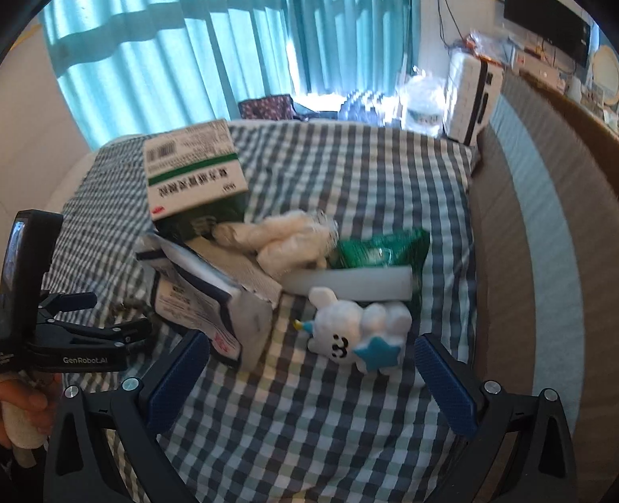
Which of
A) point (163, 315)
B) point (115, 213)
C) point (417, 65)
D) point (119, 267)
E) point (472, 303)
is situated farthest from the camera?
point (417, 65)

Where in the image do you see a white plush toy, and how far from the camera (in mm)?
(359, 333), 134 mm

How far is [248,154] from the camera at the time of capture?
303 mm

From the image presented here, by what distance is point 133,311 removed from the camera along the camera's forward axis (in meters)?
0.21

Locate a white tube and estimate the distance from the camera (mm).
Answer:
(349, 281), 159 mm

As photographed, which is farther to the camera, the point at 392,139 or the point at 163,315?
the point at 392,139

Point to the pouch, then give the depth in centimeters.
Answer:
[201,301], 14.6 centimeters

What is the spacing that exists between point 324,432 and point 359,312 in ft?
0.30

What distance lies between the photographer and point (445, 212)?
212mm

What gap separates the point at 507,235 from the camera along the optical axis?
0.381 ft

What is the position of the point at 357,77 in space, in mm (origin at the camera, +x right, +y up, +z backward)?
(358, 1326, -1515)

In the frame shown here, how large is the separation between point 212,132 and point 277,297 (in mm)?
139

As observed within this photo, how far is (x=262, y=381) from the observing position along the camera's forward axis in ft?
0.54

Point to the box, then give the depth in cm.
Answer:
(193, 173), 15.9 cm

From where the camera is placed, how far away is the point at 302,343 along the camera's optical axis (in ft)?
0.58

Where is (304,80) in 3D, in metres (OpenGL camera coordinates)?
(-0.044, 1.374, -1.644)

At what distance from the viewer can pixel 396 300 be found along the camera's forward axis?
0.14 meters

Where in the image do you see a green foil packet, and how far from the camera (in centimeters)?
(381, 247), 17.2 centimeters

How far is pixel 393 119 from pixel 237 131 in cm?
148.2

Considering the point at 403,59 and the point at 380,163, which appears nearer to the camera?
the point at 380,163

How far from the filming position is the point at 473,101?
0.96 meters

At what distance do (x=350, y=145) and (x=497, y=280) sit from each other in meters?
0.23
